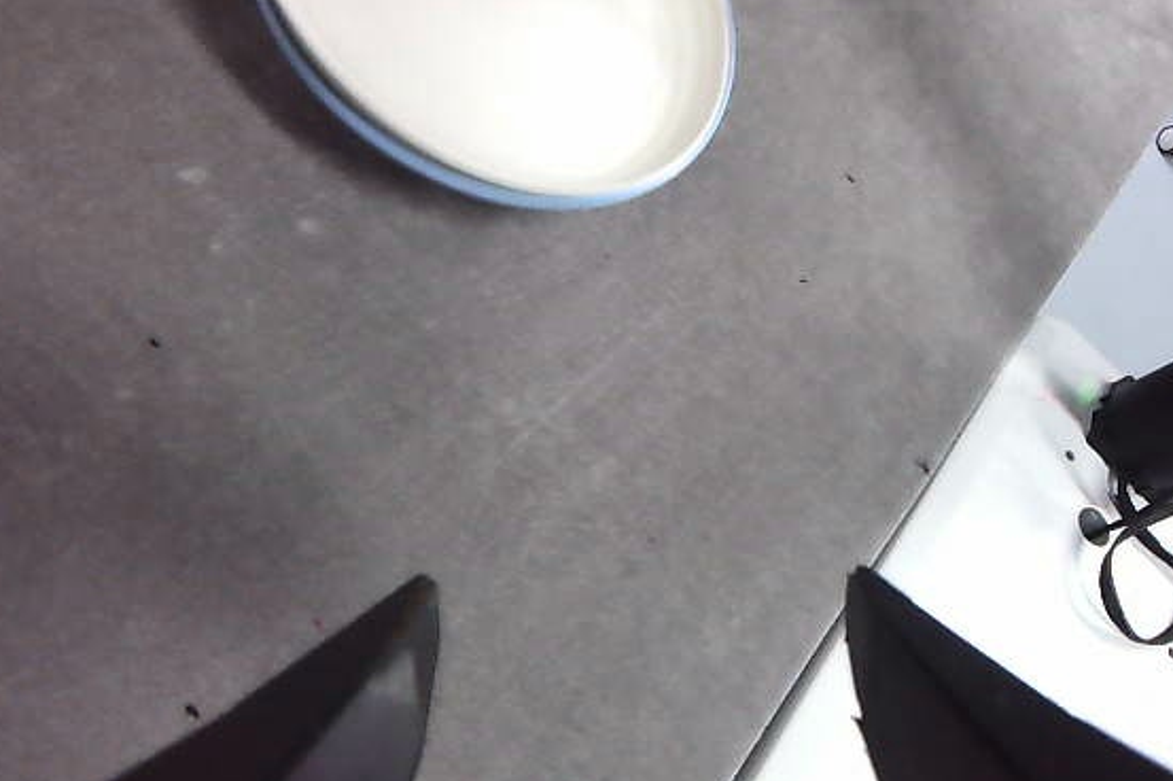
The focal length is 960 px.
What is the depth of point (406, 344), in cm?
37.0
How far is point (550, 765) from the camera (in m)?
0.331
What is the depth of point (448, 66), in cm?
40.7
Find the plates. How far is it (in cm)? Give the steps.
Pixel: (493, 7)
Edges: (272, 33), (734, 33)
Apparent size = 734 - 272 = 462 px
Physical size ≈ 20.5 cm
Distance = focal length · physical size / apparent size = 960 · 20.5 / 462 = 42.6 cm
